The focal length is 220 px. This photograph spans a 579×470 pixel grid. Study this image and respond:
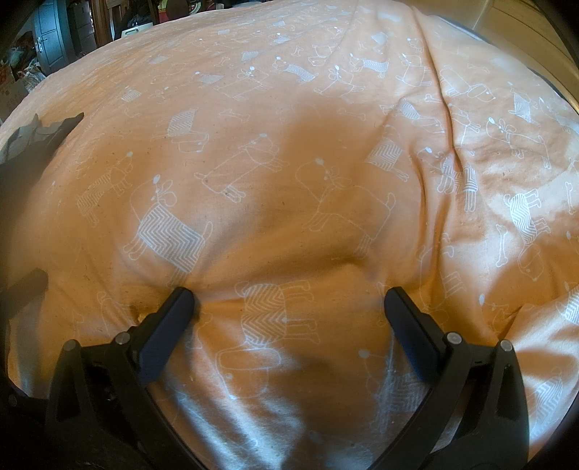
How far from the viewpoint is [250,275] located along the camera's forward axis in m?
0.12

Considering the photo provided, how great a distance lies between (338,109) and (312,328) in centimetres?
17.7

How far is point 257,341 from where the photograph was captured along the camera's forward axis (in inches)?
3.99

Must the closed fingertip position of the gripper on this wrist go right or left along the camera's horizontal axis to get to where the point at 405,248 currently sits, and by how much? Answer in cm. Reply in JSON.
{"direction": "right", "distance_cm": 7.6}

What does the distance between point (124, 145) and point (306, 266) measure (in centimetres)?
17.5

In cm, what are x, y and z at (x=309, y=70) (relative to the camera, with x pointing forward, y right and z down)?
(17.4, 2.3, -15.6)

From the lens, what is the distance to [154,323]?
76 mm

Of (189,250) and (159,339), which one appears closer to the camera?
(159,339)

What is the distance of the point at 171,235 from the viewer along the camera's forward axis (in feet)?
0.39

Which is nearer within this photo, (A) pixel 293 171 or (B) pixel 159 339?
(B) pixel 159 339

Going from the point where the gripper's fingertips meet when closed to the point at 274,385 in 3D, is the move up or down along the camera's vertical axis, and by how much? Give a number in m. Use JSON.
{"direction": "down", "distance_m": 0.042}

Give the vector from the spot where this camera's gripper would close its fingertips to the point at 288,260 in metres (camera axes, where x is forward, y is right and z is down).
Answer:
(-0.008, 0.000, -0.019)

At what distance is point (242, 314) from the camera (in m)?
0.11

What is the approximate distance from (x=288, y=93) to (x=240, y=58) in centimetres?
8.3

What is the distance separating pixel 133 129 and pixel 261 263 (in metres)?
0.17

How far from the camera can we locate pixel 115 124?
14.8 centimetres

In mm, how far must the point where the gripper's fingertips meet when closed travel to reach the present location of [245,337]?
40

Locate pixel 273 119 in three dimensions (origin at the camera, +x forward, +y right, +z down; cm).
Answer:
(16.0, -1.0, -8.7)

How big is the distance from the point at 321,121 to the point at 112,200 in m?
0.17

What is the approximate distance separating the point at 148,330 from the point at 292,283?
0.259 ft

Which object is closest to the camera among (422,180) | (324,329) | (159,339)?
(159,339)

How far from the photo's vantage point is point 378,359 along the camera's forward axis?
0.329ft

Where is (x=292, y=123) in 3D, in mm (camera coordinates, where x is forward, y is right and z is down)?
(161, 5, -84)

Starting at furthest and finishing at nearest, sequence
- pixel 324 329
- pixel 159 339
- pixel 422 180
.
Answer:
1. pixel 422 180
2. pixel 324 329
3. pixel 159 339

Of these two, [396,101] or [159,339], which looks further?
[396,101]

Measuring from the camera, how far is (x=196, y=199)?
5.04 inches

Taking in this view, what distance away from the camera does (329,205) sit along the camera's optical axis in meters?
0.14
